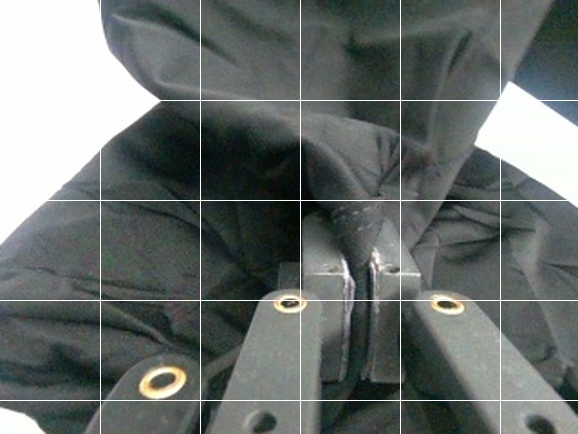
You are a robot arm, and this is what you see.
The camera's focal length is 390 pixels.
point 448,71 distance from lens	14 cm
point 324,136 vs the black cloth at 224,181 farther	The black cloth at 224,181
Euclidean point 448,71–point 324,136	7 cm
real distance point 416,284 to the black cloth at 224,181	8 cm
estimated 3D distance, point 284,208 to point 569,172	26 cm
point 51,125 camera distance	14 cm
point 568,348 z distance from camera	16 cm
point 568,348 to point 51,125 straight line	22 cm
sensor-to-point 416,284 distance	8 cm
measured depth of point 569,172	28 cm
